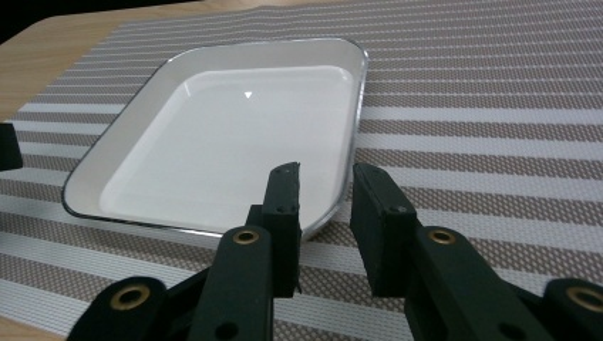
Input: Find the distance between the point at column 433, row 236 and the camera. (in centimetres)
Output: It's about 7.0 cm away.
Input: How far would I have to move to get from the point at column 266, row 77 to the point at column 22, row 299 in a straight line (centimetres)?
Output: Straight line: 18.7 cm.
Input: I want to know how far the point at column 447, row 135 is from the camera. (in centimetres)
Output: 16.0 cm or so.
Input: how far away is the point at column 266, row 77 from the camera in this shot
(in centimetres)
Output: I'd estimate 22.7 cm.
Input: What's the distance from my viewpoint to the point at column 22, row 299 (centimetres)?
Output: I'd say 14.7 cm.
Input: Camera-to-point at column 270, row 29 range (centimetres)?
Output: The camera is 27.7 cm from the point at column 270, row 29.
